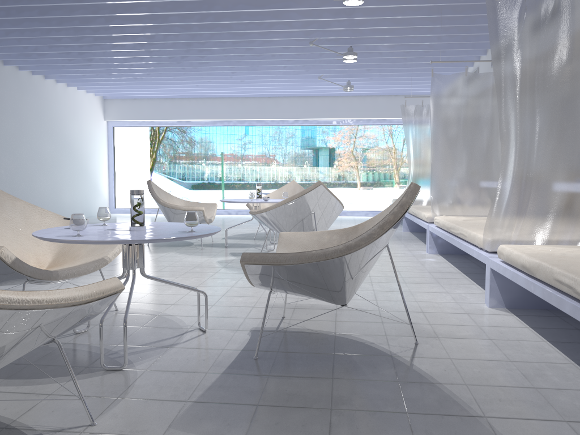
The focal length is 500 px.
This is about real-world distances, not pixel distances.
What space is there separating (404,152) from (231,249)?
292 inches

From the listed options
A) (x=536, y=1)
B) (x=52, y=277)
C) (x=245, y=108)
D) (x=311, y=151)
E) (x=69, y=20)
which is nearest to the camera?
(x=52, y=277)

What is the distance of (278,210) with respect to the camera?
4.58m

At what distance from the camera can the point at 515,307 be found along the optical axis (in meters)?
3.02

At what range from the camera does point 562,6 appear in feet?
9.52

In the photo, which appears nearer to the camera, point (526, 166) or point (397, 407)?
point (397, 407)

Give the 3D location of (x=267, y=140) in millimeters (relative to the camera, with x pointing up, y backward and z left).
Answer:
(1860, -12174, 556)

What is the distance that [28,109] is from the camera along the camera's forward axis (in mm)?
8132

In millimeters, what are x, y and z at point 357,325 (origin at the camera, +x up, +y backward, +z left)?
(-571, -2658, -355)

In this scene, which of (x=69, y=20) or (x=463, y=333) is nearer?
(x=463, y=333)

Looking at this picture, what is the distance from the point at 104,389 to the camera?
1.83m

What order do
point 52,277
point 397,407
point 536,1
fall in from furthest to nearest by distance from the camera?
point 536,1 → point 52,277 → point 397,407

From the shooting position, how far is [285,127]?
12.1m

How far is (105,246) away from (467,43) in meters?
5.47

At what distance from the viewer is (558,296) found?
6.74 ft

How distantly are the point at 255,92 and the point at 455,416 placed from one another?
29.4ft

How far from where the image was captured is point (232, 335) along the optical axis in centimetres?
249

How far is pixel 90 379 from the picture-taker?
1932 mm

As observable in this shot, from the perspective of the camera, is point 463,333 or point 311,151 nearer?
point 463,333

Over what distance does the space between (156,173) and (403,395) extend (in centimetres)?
1149

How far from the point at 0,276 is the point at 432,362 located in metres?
2.04

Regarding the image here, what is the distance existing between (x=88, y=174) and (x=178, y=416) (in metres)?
9.33

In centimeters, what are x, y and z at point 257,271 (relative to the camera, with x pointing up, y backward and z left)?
(-22, -206, 13)
